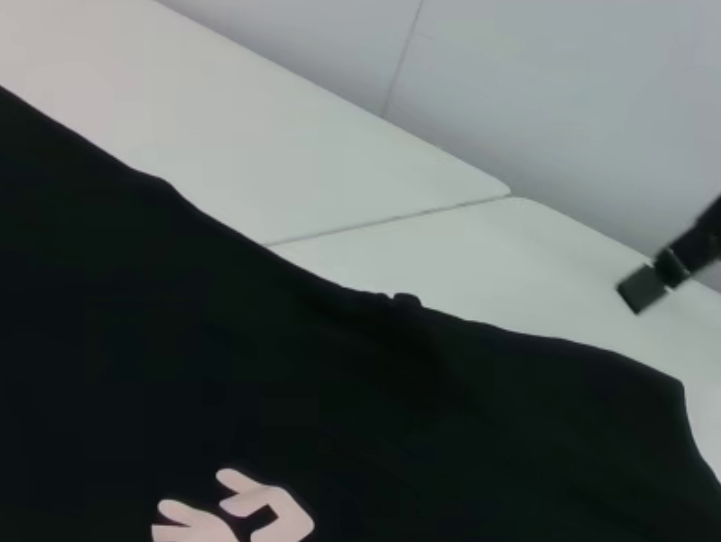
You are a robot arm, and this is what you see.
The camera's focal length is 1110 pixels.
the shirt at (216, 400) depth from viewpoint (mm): 494
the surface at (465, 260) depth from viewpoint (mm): 775
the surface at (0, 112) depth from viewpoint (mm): 715
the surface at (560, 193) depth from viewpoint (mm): 988
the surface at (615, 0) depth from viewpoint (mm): 927
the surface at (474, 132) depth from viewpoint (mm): 1022
